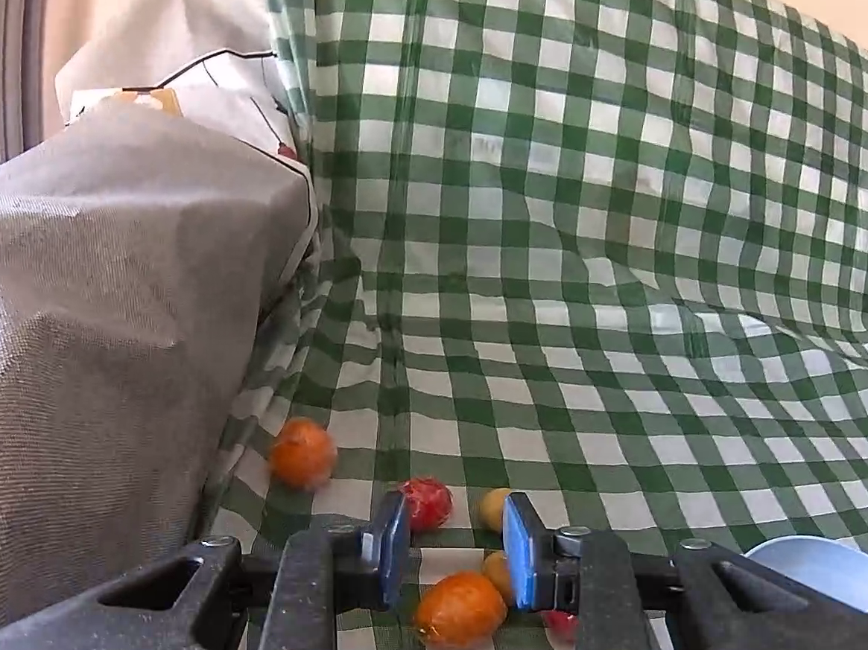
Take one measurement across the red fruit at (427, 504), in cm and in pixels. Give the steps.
True size ≈ 2.9 cm
Endpoints: (419, 477), (436, 529)
Apparent size = √((436 - 419)² + (529 - 477)²) = 55 px
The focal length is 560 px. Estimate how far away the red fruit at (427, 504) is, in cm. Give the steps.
Distance from the camera = focal length · true size / apparent size = 560 · 2.9 / 55 = 29.5 cm
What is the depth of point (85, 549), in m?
0.14
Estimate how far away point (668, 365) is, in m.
0.49
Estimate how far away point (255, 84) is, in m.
0.45
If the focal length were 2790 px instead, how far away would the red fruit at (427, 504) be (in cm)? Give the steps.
Distance from the camera = focal length · true size / apparent size = 2790 · 2.9 / 55 = 147.1 cm
